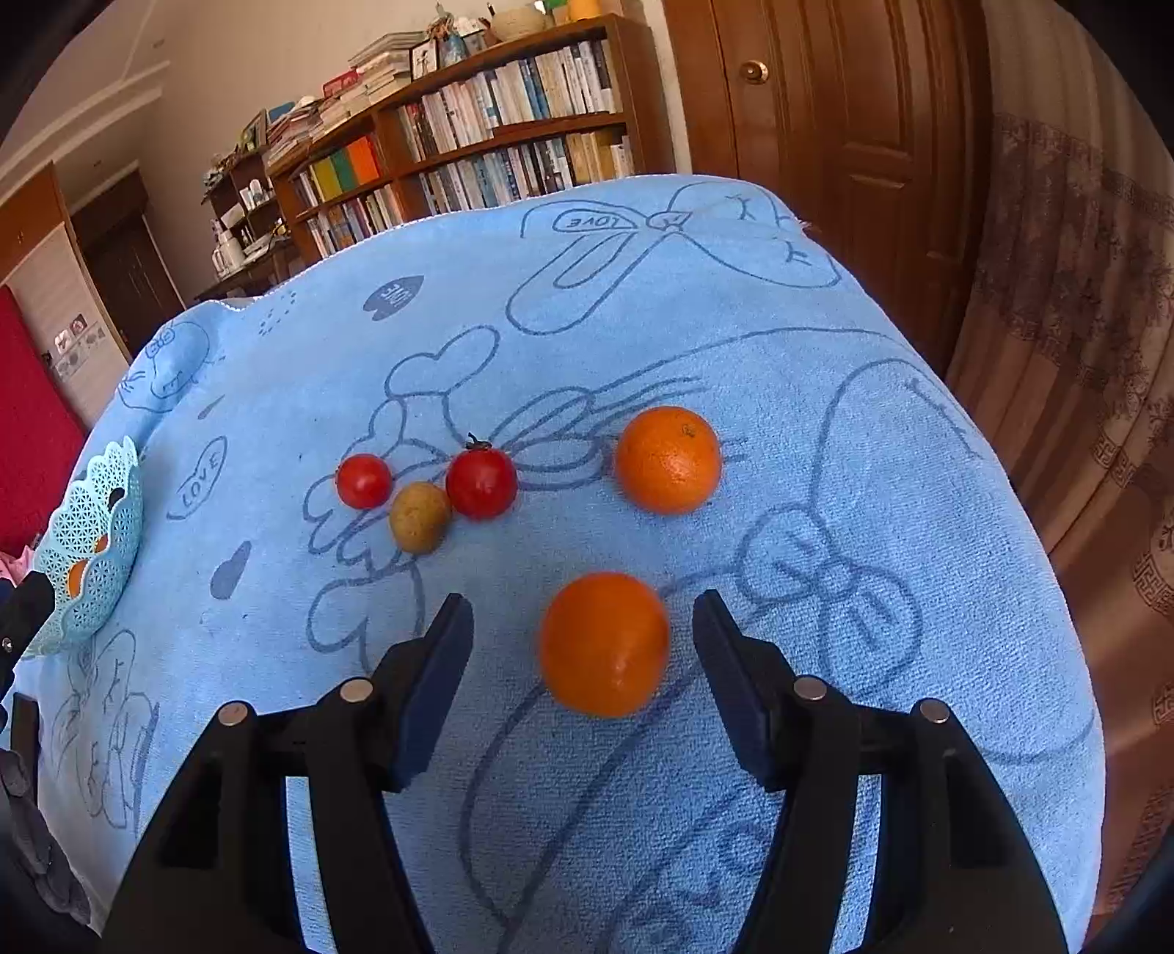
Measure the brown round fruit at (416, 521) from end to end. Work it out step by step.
Physical size ≈ 2.8 cm
Endpoints: (406, 552), (430, 483)
Size in pixels = √((430 - 406)² + (552 - 483)²) = 73 px
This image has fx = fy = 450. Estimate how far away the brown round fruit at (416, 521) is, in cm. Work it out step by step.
Distance = focal length × physical size / size in pixels = 450 × 2.8 / 73 = 17.3 cm
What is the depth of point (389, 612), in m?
0.158
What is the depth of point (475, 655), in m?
0.141
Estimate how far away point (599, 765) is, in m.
0.112
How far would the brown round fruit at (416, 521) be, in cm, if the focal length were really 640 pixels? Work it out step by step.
Distance = focal length × physical size / size in pixels = 640 × 2.8 / 73 = 24.5 cm
